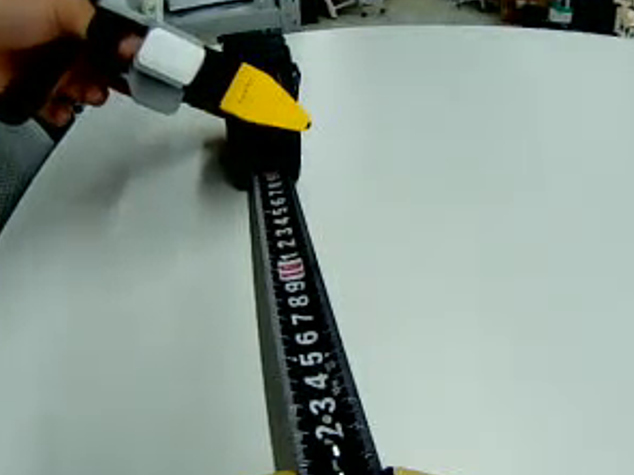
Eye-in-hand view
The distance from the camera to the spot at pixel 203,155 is 0.323 meters.
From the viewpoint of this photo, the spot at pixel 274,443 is 0.146 meters away.
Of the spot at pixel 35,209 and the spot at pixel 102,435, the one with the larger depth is the spot at pixel 35,209.
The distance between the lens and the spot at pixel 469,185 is 0.266 meters.
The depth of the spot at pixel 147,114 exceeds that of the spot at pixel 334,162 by 0.110 meters.
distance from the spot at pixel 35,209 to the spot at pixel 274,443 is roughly 0.259 meters
